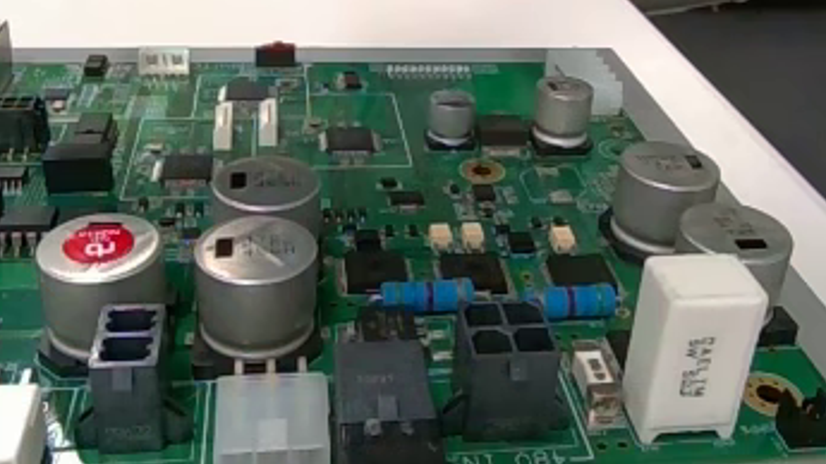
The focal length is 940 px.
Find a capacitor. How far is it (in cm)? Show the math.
Position in the image: (250, 276)
Edge pixels: (256, 216), (256, 359)
Span in the image = 359 - 216 = 143 px
True span ≈ 2.2 cm
Depth = focal length * true span / span in the image = 940 * 2.2 / 143 = 14.5 cm
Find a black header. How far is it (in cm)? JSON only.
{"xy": [384, 374], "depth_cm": 12.2}
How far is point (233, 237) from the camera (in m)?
0.141
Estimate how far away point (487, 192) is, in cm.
18.6
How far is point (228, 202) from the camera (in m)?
0.151
